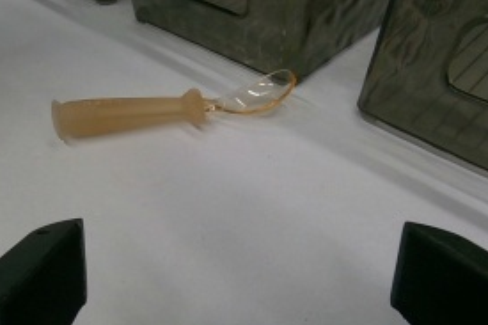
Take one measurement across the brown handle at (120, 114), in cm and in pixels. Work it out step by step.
Actual size: about 7.8 cm
Opposite edges: (54, 120), (203, 107)
Size in the image = sqrt((203 - 54)^2 + (120 - 107)^2) = 150 px
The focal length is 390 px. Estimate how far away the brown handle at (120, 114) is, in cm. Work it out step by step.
Depth = focal length * actual size / size in the image = 390 * 7.8 / 150 = 20.3 cm
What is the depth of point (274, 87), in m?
0.226
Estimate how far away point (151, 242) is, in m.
0.163
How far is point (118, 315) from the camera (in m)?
0.143
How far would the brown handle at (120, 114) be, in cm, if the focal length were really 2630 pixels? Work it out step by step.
Depth = focal length * actual size / size in the image = 2630 * 7.8 / 150 = 136.8 cm
